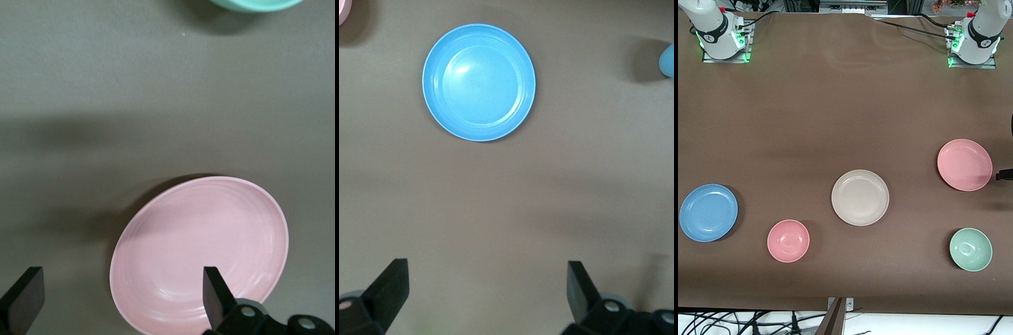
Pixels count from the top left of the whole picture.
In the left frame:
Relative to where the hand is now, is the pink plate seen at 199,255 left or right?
right
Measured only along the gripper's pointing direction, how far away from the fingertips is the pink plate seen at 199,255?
134 mm
